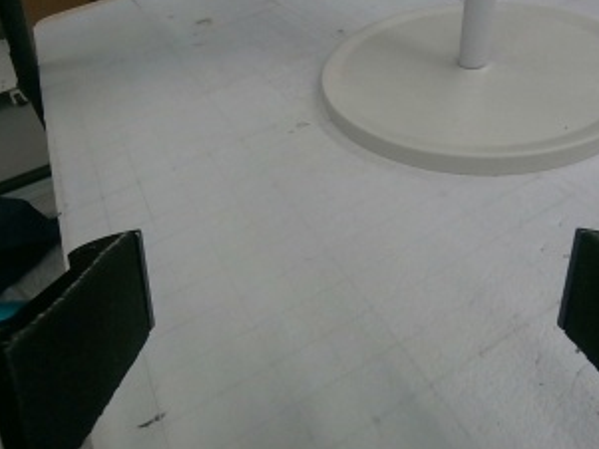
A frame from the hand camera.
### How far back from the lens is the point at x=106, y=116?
about 34.2 cm

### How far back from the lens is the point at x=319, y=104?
about 30.5 cm

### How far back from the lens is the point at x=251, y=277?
about 20.7 cm

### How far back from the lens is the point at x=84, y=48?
about 45.1 cm

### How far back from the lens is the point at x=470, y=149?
about 23.0 cm

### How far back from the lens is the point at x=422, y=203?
about 22.3 cm

